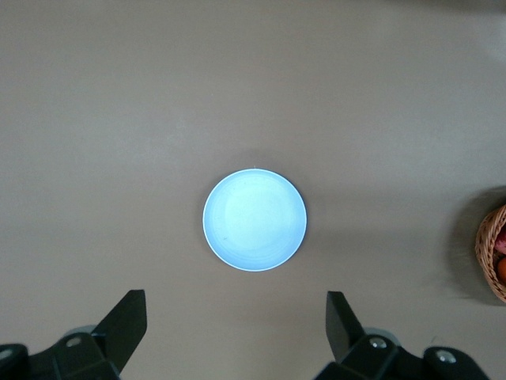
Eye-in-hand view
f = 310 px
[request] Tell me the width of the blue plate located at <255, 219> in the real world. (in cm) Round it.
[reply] 20
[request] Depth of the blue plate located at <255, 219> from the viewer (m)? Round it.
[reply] 0.61
